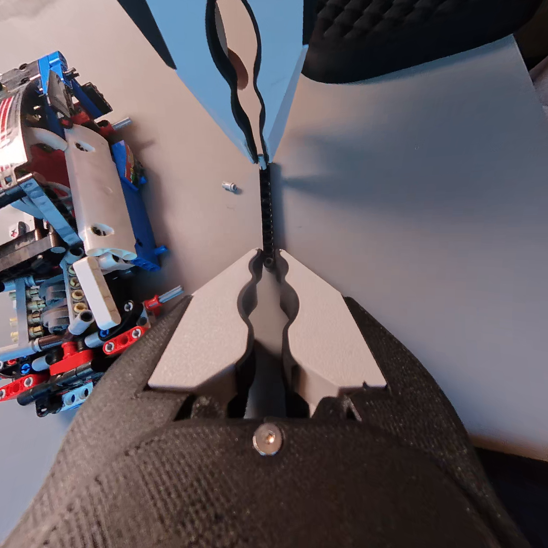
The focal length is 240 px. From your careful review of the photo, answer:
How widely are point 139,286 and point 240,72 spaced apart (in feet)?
0.503

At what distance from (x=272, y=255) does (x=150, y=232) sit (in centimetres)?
9.2

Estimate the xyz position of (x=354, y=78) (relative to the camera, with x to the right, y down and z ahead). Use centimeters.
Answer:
(6.2, -15.2, 18.8)

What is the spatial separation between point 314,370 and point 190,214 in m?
0.149

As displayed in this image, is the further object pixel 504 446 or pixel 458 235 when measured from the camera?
pixel 458 235

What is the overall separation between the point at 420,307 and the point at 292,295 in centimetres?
8.5

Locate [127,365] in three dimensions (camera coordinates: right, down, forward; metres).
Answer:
(-0.042, 0.026, 0.068)

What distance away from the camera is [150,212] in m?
0.182

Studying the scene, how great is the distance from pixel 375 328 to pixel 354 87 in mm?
197

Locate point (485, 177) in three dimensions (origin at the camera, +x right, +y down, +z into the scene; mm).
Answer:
(132, -61, 154)

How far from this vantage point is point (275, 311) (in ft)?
0.486

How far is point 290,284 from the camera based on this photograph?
10.3 centimetres

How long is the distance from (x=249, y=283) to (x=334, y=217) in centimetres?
8.7

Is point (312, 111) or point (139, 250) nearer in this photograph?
point (139, 250)

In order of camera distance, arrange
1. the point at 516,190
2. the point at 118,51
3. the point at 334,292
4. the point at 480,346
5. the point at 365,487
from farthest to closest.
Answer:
the point at 118,51
the point at 516,190
the point at 480,346
the point at 334,292
the point at 365,487

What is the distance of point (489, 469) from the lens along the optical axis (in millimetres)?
103

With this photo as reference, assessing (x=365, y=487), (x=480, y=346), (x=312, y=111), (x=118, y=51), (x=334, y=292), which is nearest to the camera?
(x=365, y=487)

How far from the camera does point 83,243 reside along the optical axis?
129 millimetres

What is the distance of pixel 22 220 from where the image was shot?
0.196m

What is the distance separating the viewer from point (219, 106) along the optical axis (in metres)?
0.124

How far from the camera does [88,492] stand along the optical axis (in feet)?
0.139

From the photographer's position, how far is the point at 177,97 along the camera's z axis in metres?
0.212

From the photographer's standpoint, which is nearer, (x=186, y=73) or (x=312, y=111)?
(x=186, y=73)
